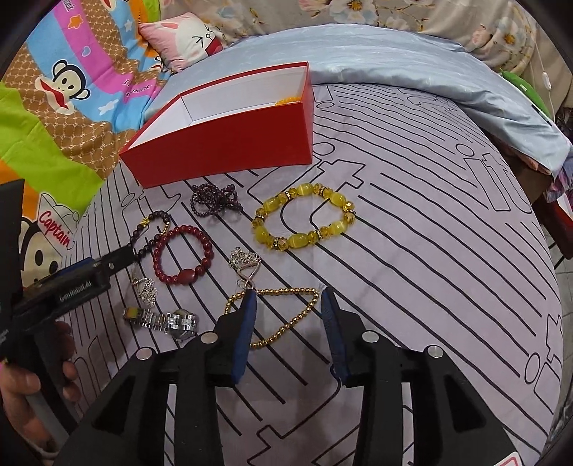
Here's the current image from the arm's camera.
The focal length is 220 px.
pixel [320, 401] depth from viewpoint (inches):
4.1
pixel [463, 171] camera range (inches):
6.6
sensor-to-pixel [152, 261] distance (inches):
7.2
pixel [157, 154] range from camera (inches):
7.9
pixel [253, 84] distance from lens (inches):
11.2
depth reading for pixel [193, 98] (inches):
11.9
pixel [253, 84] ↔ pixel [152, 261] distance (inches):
11.6
